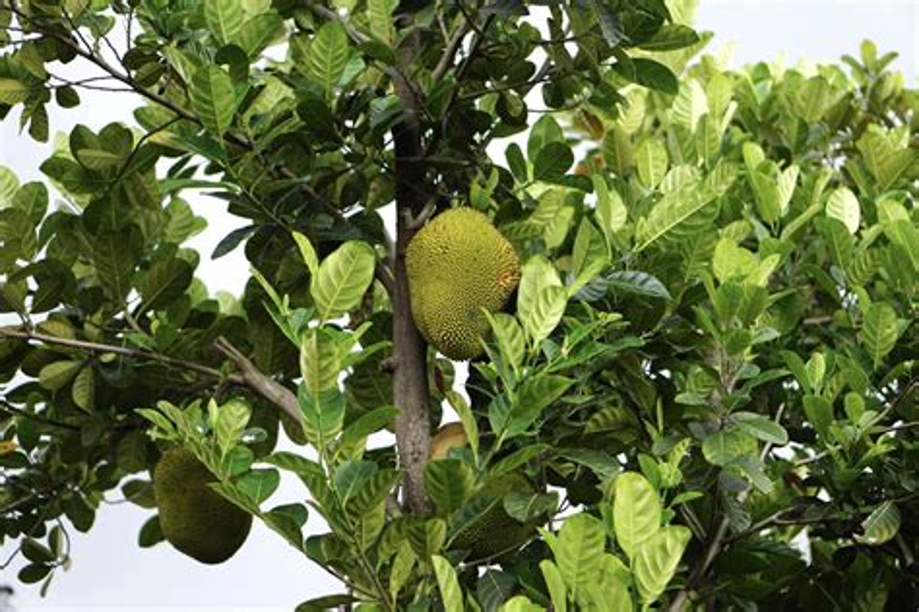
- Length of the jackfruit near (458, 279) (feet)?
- Physically, the jackfruit near (458, 279) is about 1.0 ft in length.
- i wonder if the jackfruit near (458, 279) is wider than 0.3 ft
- Yes
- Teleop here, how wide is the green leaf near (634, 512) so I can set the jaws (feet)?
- The green leaf near (634, 512) measures 0.3 ft across.
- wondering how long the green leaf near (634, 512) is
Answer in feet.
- A ruler laid along the green leaf near (634, 512) would read about 0.5 ft.
